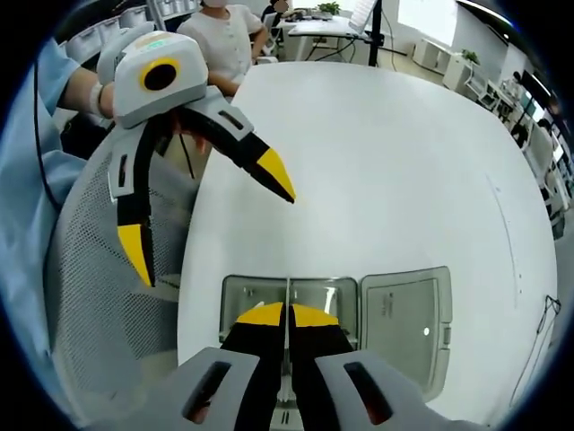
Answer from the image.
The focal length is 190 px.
- Quick one: depth of the spot at pixel [354, 264], in cm? Just the number.
= 19.4
- What is the distance between the camera and the box at pixel [252, 297], in cm? Just the number.
= 18.8
- Distance of the spot at pixel [134, 293] from the lens, in cm? Just the number.
= 17.9
- If I'm looking through this camera, how far away is the spot at pixel [352, 264], in cm? Just the number.
= 19.4
